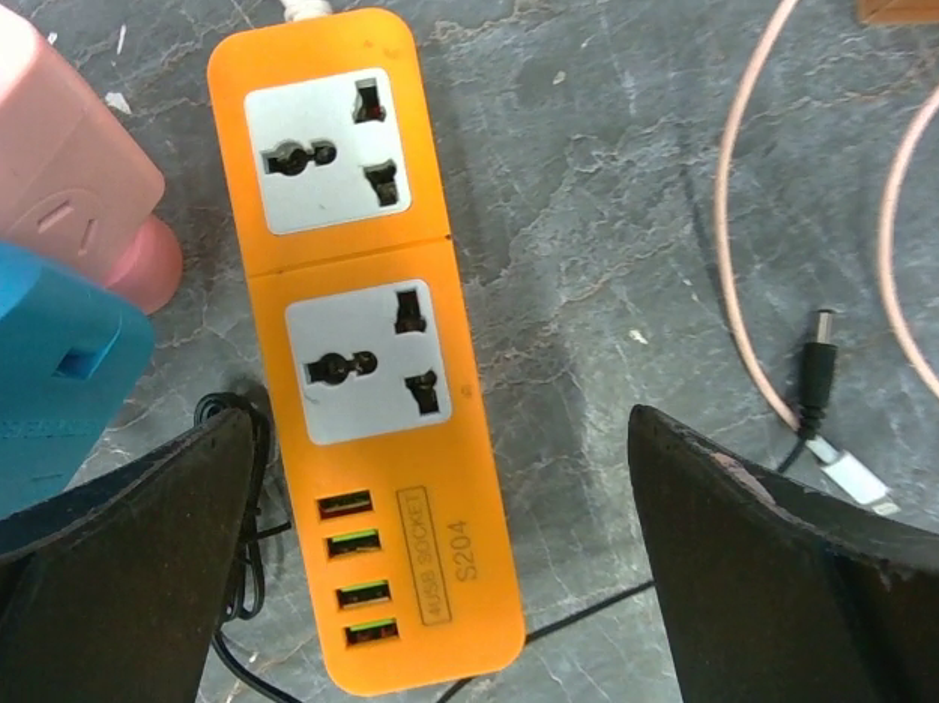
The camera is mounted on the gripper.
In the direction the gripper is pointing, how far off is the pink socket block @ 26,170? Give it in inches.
0.3
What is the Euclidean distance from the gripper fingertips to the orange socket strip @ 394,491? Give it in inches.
0.7
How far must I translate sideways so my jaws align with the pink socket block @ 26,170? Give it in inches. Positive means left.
2.6
